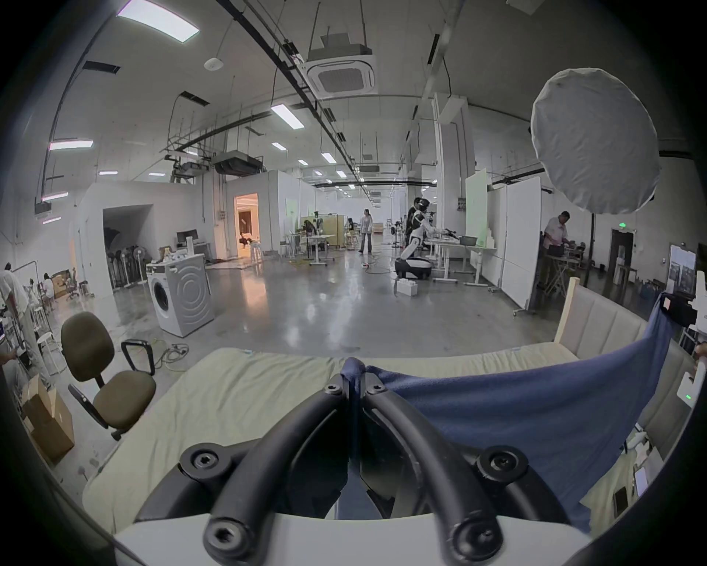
> How far does the point at x=493, y=331 lie from the point of view of this shot?
6.1 feet.
> Which has the larger distance to the camera, the point at x=236, y=416 or the point at x=366, y=153?
The point at x=366, y=153.
> What is the true 3D distance from the point at x=441, y=213 to the point at x=236, y=416?
19.5 feet.
> Find the distance between the point at x=367, y=294 and the camera.
10.5 feet.
> How far away from the viewer does the point at x=243, y=152 sit?
17.3 feet.
